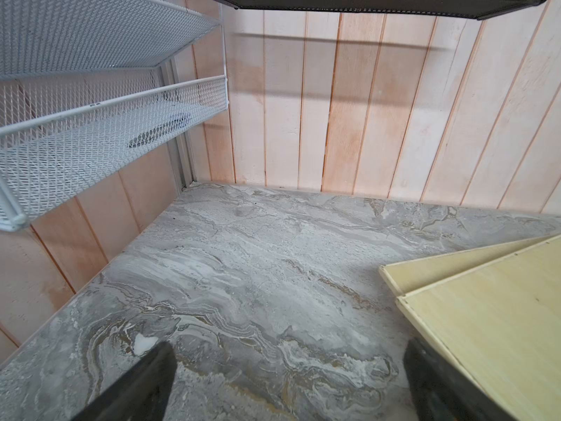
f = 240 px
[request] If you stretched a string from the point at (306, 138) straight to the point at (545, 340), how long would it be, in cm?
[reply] Close to 37.3 cm.
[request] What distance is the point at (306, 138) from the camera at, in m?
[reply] It's 0.432 m away.
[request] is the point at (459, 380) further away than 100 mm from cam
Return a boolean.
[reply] false
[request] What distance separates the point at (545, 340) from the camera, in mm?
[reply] Depth: 156 mm.
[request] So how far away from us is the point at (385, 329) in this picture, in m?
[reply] The point at (385, 329) sits about 0.225 m away.
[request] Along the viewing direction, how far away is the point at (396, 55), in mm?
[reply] Around 355 mm.
